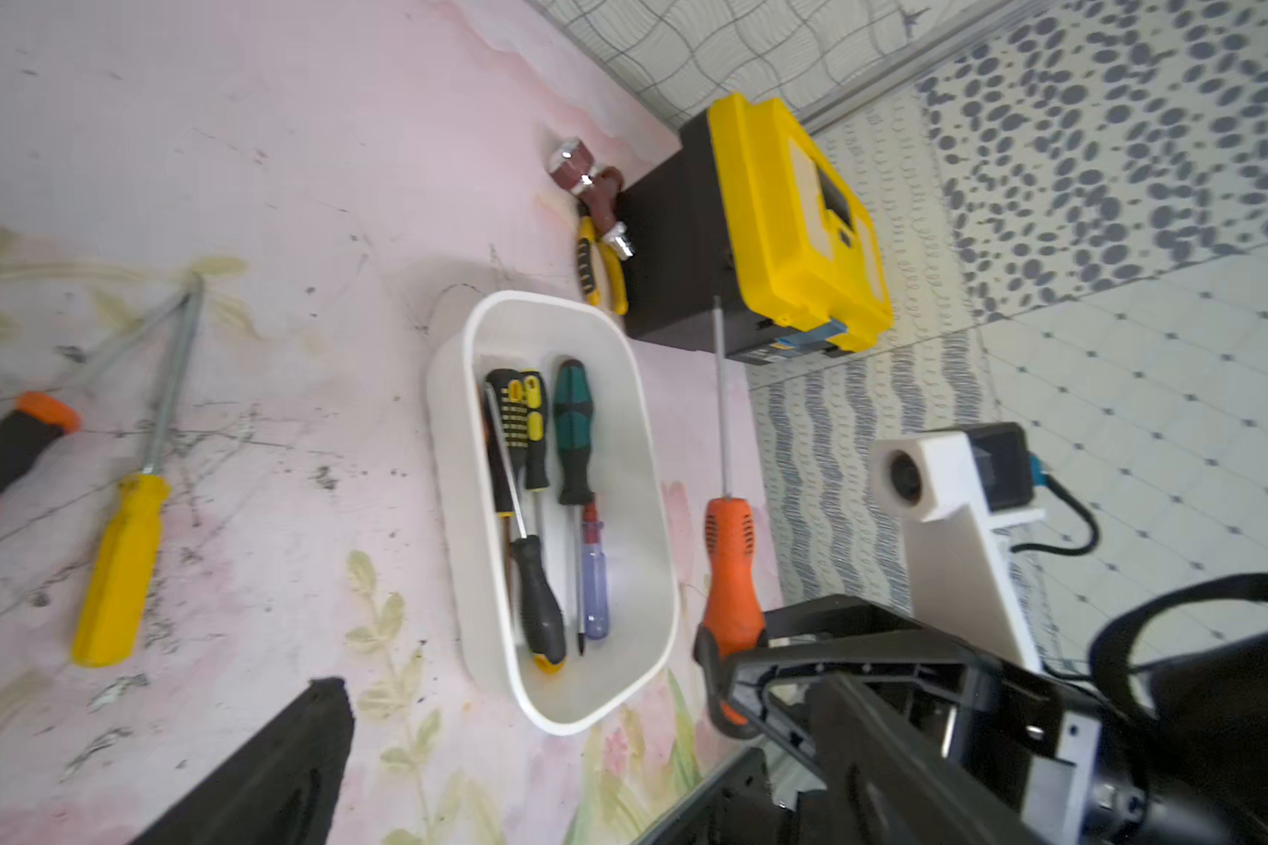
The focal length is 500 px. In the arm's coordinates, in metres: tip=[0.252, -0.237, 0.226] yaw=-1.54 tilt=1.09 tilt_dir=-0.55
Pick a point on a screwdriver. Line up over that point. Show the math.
Screwdriver: at (540, 611)
Going straight down, the gripper lands at: (260, 663)
Gap right in the image ≈ 0.151 m
Gap up in the image ≈ 0.023 m
Image right, in the arm's axes = (cos(yaw), sin(yaw)) = (cos(-1.54), sin(-1.54)) = (0.031, -1.000)
Image up, in the arm's axes = (-sin(yaw), cos(yaw)) = (1.000, 0.031)
Move = gap right * image right + gap up * image up = 0.151 * (0.031, -1.000) + 0.023 * (1.000, 0.031) = (0.028, -0.150) m
Target = tip + move = (0.252, -0.237) + (0.028, -0.150) = (0.280, -0.387) m
Distance to move = sqrt(0.028^2 + (-0.150)^2) = 0.153 m
Already lined up (within 0.02 m)? 0.153 >= 0.02, so no
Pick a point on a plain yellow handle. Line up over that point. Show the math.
Plain yellow handle: at (109, 627)
Going straight down, the gripper lands at: (260, 663)
Gap right in the image ≈ -0.058 m
Gap up in the image ≈ 0.014 m
Image right, in the arm's axes = (cos(yaw), sin(yaw)) = (cos(-1.54), sin(-1.54)) = (0.031, -1.000)
Image up, in the arm's axes = (-sin(yaw), cos(yaw)) = (1.000, 0.031)
Move = gap right * image right + gap up * image up = -0.058 * (0.031, -1.000) + 0.014 * (1.000, 0.031) = (0.012, 0.058) m
Target = tip + move = (0.252, -0.237) + (0.012, 0.058) = (0.264, -0.179) m
Distance to move = sqrt(0.012^2 + 0.058^2) = 0.059 m
Already lined up (within 0.02 m)? 0.059 >= 0.02, so no
